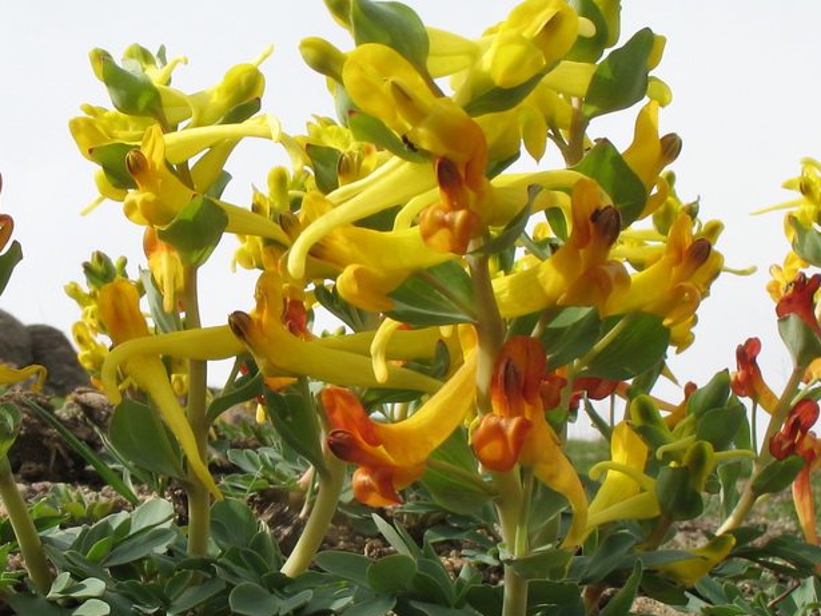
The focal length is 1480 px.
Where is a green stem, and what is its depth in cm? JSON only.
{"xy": [503, 485], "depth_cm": 22.8}
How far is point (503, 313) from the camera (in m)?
0.218
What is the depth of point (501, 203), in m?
0.204
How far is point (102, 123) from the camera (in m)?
0.250
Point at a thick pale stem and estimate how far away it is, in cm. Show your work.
Position in the image: (196, 420)
Opposite edges: (190, 265), (199, 553)
Span in the image = √((199 − 190)² + (553 − 265)²) = 288 px
Physical span ≈ 5.2 cm
Distance = focal length × physical span / span in the image = 1480 × 5.2 / 288 = 26.7 cm
